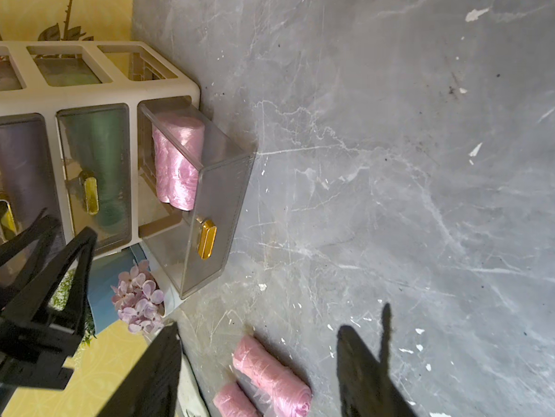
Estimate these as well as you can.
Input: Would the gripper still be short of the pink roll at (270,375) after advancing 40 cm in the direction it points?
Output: no
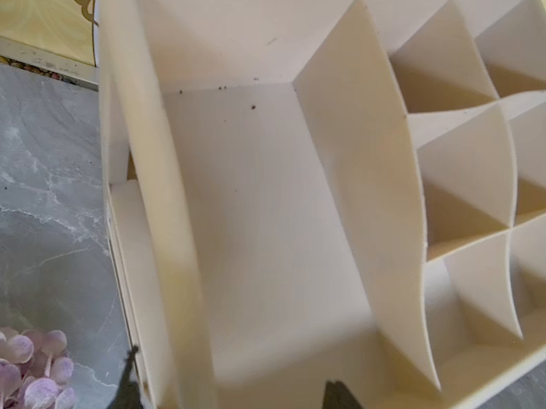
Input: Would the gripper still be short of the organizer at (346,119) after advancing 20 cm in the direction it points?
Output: no
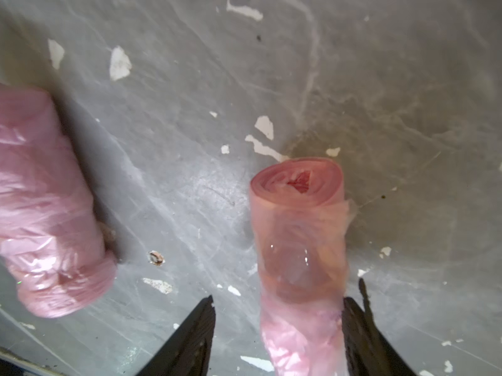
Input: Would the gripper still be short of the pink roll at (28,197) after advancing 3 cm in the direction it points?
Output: no
